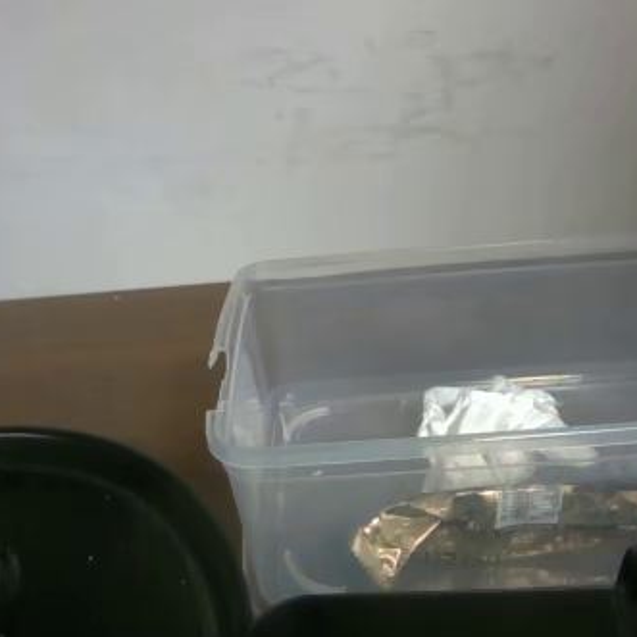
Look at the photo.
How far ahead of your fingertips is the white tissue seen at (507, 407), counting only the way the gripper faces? The white tissue seen at (507, 407) is 0.218 metres ahead.
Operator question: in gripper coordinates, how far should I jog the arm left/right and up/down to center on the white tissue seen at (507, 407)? The sideways and vertical offset from the gripper's axis to the white tissue seen at (507, 407) is 0.103 metres to the right and 0.097 metres down.
